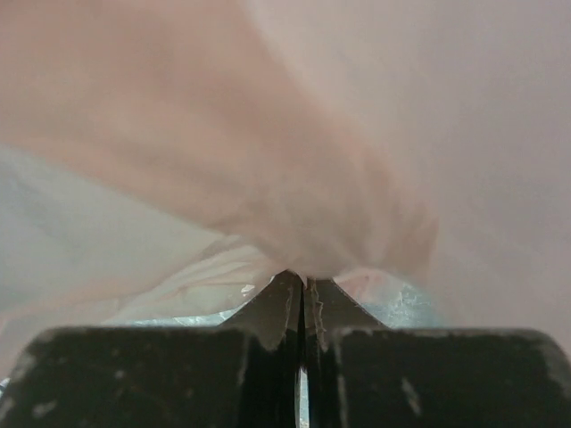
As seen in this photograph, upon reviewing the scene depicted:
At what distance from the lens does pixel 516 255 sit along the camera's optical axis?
0.239m

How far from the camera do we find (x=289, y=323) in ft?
0.262

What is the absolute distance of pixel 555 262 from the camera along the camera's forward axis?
23.4cm

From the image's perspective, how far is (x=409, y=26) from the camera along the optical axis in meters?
0.260

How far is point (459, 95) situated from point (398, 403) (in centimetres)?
26.5

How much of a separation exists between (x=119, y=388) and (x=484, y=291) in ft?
0.840

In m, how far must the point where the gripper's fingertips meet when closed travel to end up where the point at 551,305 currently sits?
0.186

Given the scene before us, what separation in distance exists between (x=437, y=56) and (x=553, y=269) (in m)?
0.159

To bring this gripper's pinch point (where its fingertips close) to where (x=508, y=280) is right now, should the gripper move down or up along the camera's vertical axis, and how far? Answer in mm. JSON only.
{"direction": "down", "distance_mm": 25}

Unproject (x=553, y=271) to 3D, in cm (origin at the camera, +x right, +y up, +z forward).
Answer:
(17.0, -3.7, 23.4)

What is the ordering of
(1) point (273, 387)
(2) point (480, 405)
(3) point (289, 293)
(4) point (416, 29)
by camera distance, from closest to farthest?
(2) point (480, 405) → (1) point (273, 387) → (3) point (289, 293) → (4) point (416, 29)

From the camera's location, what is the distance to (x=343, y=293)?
0.319ft

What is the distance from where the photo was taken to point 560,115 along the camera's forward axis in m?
0.237

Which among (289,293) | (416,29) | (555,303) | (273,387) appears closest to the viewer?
(273,387)

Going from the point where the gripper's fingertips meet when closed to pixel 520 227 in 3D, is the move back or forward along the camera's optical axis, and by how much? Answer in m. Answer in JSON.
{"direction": "forward", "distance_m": 0.090}

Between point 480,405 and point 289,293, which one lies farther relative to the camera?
point 289,293

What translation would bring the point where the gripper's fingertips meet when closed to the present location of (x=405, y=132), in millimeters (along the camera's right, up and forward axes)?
(74, 73, 108)

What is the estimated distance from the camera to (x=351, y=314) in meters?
0.084

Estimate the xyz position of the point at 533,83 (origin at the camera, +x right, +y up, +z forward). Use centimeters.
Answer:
(16.2, 8.6, 24.2)

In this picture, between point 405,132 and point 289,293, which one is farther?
point 405,132

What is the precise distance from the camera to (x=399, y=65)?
25.9cm

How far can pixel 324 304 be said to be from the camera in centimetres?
8.9

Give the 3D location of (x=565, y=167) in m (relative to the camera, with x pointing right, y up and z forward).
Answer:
(0.179, 0.030, 0.235)

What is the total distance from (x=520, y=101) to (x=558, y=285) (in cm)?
12.1

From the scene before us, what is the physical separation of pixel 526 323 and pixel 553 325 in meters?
0.016

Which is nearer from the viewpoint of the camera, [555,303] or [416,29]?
[555,303]
